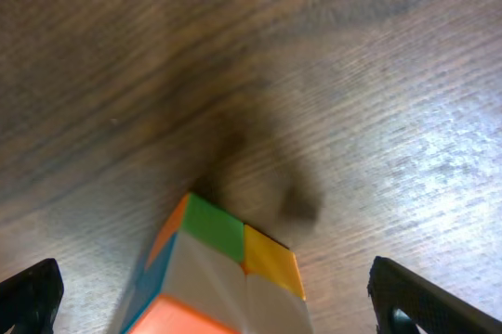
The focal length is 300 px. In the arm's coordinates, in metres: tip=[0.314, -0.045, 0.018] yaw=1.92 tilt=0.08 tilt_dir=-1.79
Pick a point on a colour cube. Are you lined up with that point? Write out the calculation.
Colour cube: pixel (216, 286)
Where the gripper would land: (213, 225)
Offset right in the image ≈ 0.003 m
Offset up in the image ≈ 0.004 m
Image right, in the arm's axes = (cos(yaw), sin(yaw)) = (cos(1.92), sin(1.92)) = (-0.342, 0.940)
Image up, in the arm's axes = (-sin(yaw), cos(yaw)) = (-0.940, -0.342)
Move = offset right * image right + offset up * image up = 0.003 * (-0.342, 0.940) + 0.004 * (-0.940, -0.342) = (-0.005, 0.001) m
New position = tip + move = (0.314, -0.045) + (-0.005, 0.001) = (0.309, -0.044) m
Length of the move = sqrt((-0.005)^2 + 0.001^2) = 0.005 m
Lined up (within 0.02 m)? 0.005 < 0.02, so yes
